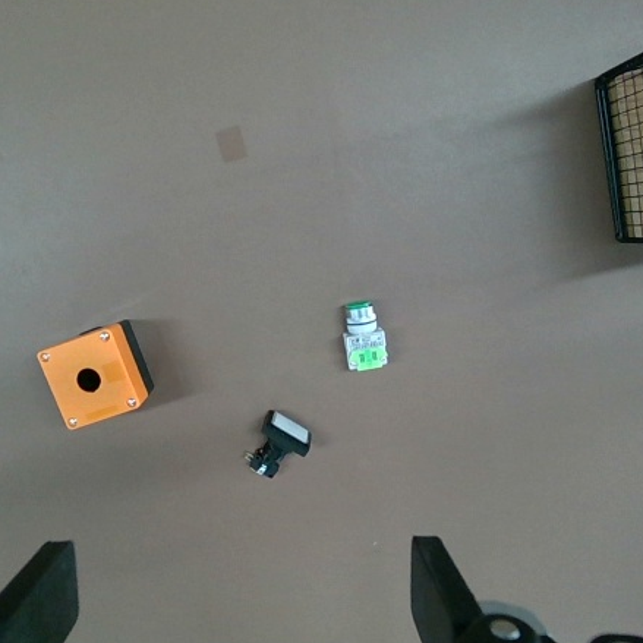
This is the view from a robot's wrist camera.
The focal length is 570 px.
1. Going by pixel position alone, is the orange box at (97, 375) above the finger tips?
Yep
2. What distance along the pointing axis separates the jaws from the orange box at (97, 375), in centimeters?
35 cm
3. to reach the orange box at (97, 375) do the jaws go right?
Nope
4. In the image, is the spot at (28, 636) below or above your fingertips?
Below
